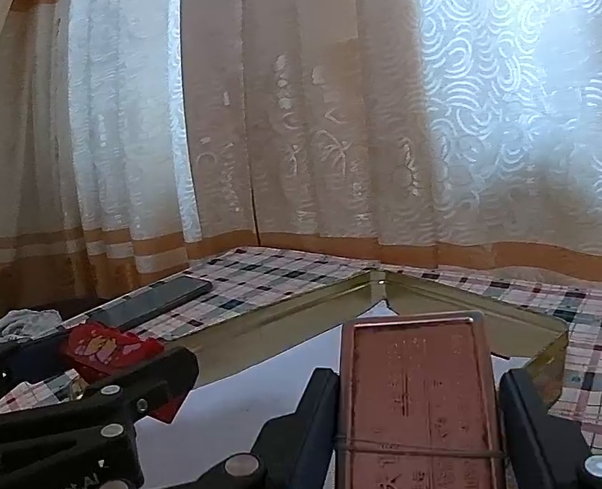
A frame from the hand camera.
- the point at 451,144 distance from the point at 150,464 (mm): 418
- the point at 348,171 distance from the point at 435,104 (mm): 162
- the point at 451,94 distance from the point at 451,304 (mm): 238
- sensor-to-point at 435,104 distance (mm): 456
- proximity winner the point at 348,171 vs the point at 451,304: point at 451,304
